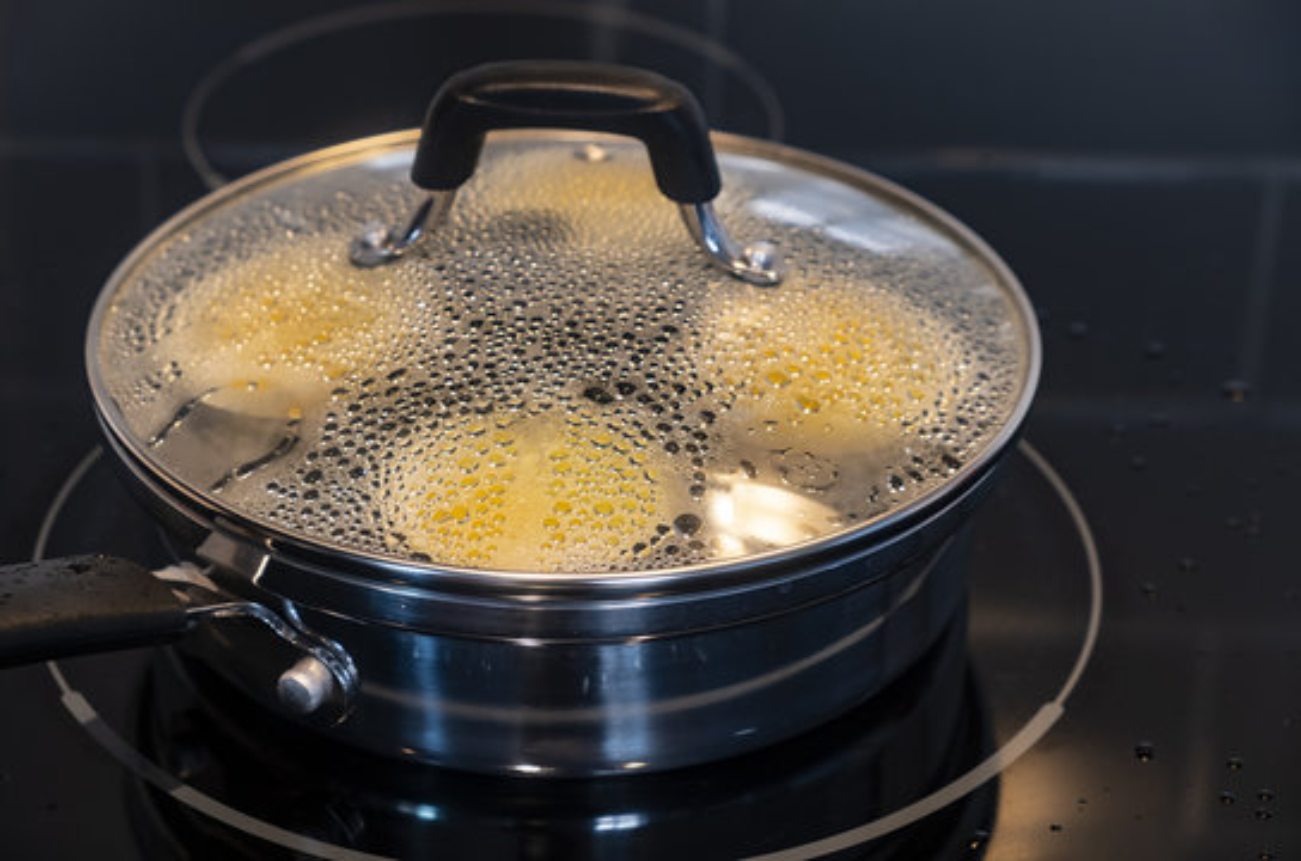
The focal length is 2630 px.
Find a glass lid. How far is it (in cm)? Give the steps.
Location: (563, 355)
Edges: (89, 355), (1036, 362)
Span in the image = sqrt((1036 - 89)^2 + (362 - 355)^2) = 947 px
Actual span ≈ 24.5 cm
Depth = focal length * actual span / span in the image = 2630 * 24.5 / 947 = 68.0 cm
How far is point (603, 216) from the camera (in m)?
0.73
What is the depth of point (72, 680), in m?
0.71
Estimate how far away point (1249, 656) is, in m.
0.72
